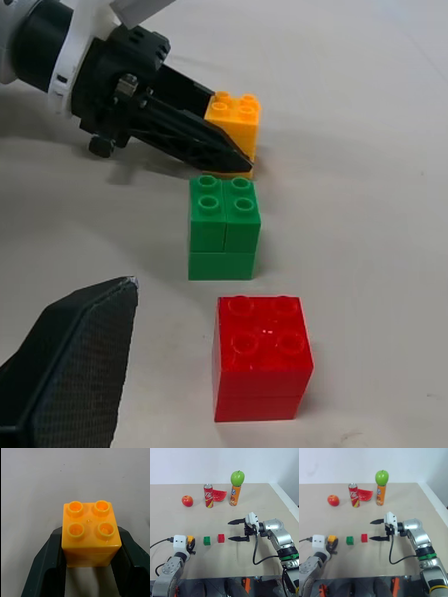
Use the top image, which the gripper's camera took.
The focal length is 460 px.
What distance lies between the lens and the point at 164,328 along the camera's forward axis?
0.201 m

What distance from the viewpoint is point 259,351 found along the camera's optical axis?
0.156 metres

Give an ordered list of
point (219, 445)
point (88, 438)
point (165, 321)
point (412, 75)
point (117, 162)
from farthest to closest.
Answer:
point (412, 75) > point (117, 162) > point (165, 321) > point (219, 445) > point (88, 438)

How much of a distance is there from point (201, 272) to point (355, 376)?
84 millimetres

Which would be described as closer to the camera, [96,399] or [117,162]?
[96,399]

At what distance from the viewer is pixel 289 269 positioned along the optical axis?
233 millimetres

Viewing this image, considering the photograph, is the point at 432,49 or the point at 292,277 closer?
the point at 292,277

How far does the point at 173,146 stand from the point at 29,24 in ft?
0.317

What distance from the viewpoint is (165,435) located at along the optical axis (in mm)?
164

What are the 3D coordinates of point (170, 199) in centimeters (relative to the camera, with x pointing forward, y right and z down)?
(26.2, -3.0, -1.3)

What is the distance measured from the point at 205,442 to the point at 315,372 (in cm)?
5.4

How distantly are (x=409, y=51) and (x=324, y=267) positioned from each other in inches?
13.86

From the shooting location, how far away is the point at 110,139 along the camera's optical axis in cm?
26.7

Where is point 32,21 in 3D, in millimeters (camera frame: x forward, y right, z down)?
(250, -100, -106)

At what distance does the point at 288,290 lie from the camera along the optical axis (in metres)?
0.222

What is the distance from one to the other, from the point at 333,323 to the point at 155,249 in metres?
0.094

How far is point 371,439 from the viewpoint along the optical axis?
0.168 metres

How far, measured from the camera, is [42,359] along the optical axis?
0.066 m

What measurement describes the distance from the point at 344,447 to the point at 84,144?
0.224 m

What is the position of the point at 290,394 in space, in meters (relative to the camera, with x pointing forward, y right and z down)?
(0.163, 0.024, 0.062)

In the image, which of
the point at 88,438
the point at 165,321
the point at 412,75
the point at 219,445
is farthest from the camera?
the point at 412,75

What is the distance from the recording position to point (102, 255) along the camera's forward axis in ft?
0.753

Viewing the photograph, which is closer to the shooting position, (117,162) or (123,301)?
(123,301)
